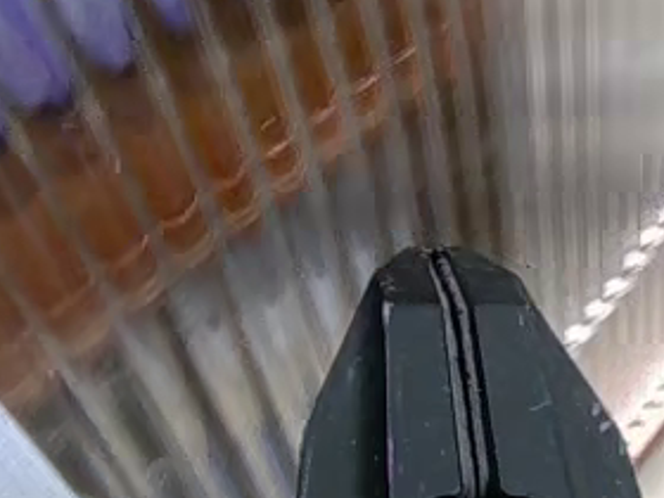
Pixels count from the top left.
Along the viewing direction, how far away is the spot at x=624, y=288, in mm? Depth: 203 millimetres.
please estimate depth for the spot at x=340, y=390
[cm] About 8.2 centimetres.
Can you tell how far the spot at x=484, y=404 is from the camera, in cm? 7.6 centimetres, roughly.
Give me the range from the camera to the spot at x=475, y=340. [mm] That's 83 millimetres.
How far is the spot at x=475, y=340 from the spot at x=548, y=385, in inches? Around 0.3 inches.
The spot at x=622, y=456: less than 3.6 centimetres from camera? No
